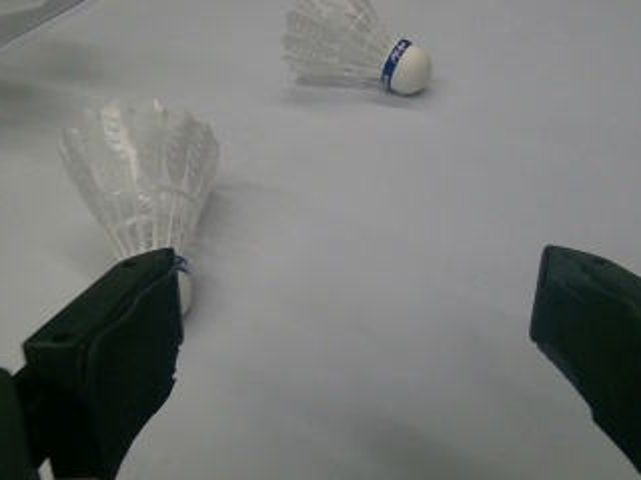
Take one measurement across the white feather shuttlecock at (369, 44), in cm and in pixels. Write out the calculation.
Real size ~ 7.7 cm
Opposite edges: (286, 30), (426, 54)
Apparent size = sqrt((426 - 286)**2 + (54 - 30)**2) = 142 px
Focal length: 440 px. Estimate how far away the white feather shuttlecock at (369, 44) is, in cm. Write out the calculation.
Depth = focal length * real size / apparent size = 440 * 7.7 / 142 = 23.9 cm
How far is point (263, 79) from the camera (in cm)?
27.8
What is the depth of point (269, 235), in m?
0.190
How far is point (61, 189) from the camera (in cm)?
22.7
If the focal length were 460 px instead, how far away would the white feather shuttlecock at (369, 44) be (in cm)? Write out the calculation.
Depth = focal length * real size / apparent size = 460 * 7.7 / 142 = 24.9 cm
